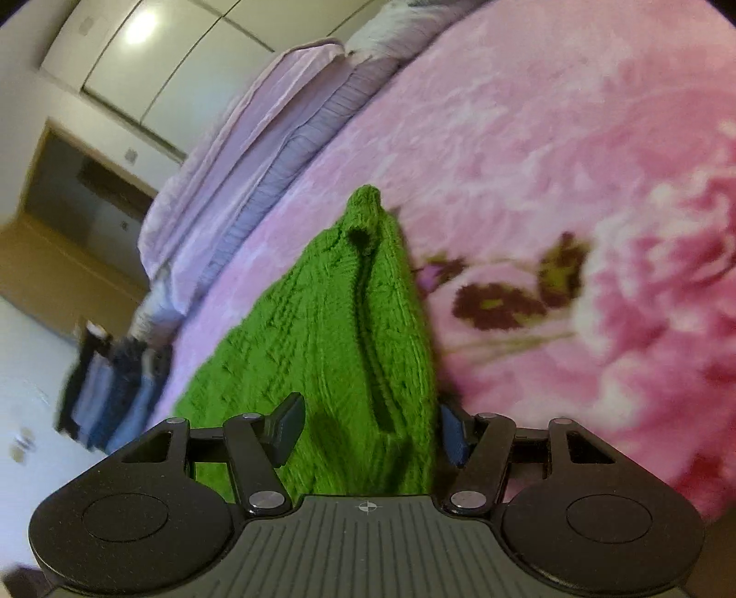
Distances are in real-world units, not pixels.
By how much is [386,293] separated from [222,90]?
224.5 centimetres

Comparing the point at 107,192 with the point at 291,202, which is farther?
the point at 107,192

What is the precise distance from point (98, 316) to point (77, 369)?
1646 mm

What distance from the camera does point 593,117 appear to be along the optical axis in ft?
0.494

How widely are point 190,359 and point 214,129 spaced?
21.00 inches

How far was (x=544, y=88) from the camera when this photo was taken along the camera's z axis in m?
0.207

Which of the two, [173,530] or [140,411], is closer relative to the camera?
[173,530]

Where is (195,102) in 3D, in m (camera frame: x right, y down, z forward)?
(-1.035, -1.353, 1.728)

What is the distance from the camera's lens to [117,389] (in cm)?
68.4

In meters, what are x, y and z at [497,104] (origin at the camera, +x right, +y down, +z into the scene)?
(0.138, -0.195, 0.256)

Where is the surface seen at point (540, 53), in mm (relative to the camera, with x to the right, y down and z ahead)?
(201, -271, 236)

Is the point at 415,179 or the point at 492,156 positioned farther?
the point at 415,179

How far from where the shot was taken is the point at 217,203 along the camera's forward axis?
0.726 m

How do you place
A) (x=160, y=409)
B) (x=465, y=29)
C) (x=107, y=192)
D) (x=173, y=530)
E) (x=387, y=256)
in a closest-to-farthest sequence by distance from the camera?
1. (x=173, y=530)
2. (x=387, y=256)
3. (x=465, y=29)
4. (x=160, y=409)
5. (x=107, y=192)

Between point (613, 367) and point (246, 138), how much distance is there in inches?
30.14

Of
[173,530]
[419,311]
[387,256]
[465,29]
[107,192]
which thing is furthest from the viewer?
[107,192]

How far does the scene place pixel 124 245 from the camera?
2.852m

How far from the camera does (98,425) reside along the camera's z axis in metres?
0.668

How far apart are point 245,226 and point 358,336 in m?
0.664

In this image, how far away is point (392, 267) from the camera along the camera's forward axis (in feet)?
0.685

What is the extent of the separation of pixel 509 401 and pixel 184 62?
7.997ft

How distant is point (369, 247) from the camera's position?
0.232 metres

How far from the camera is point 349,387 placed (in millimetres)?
144
